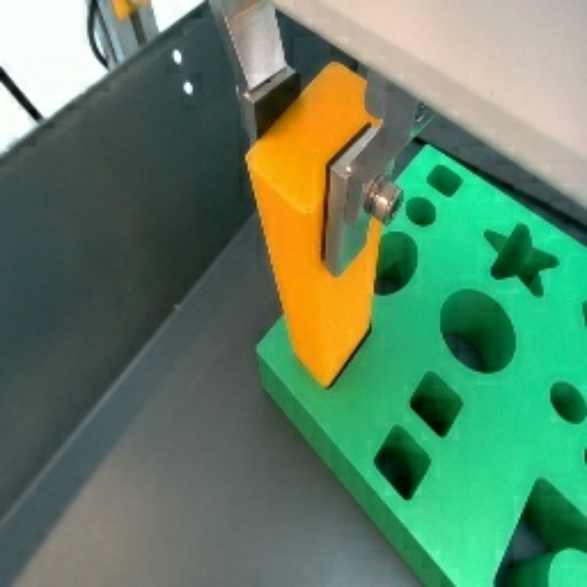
Distance (the spot at pixel (235, 47), the spot at pixel (361, 257)) (millimeters): 85
dist the spot at pixel (308, 74) to the spot at pixel (439, 400) (millimeters): 290
distance from camera to the spot at pixel (361, 257) (millimeters): 164
the spot at pixel (248, 473) to the spot at pixel (60, 329) dist (millimeters): 163
larger camera distance the spot at pixel (248, 473) or the spot at pixel (308, 74): spot at pixel (308, 74)
the spot at pixel (60, 329) depth estimate (millimeters): 264
